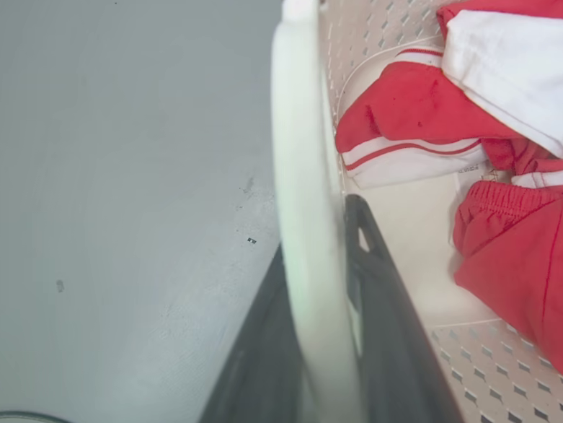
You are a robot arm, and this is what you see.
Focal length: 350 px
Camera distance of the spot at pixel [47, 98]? About 46.7cm.
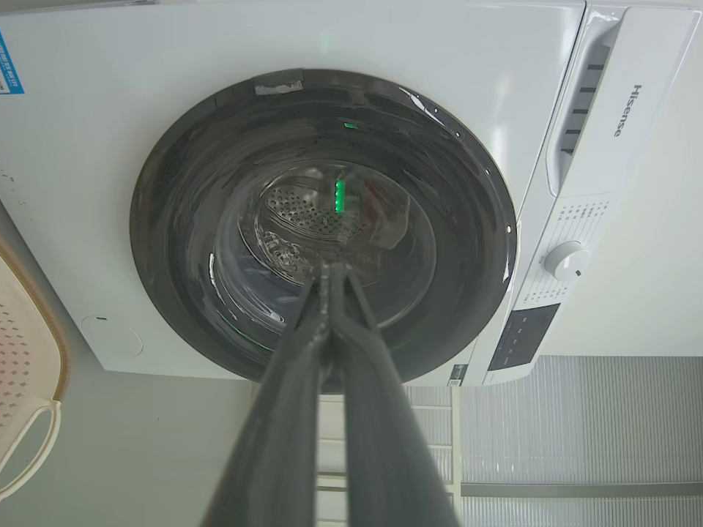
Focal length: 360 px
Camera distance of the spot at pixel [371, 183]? About 43.2cm.
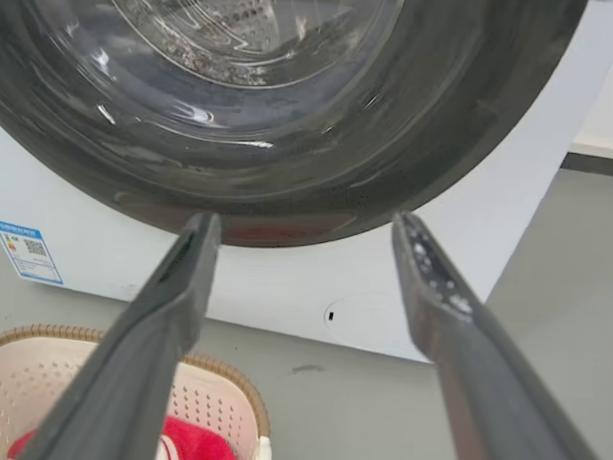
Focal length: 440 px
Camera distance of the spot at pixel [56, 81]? About 36.0cm.
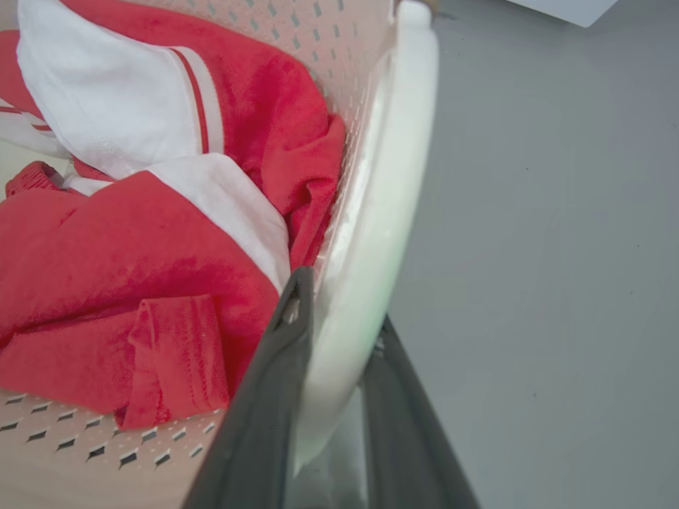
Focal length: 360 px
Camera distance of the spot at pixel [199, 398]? About 14.5cm.
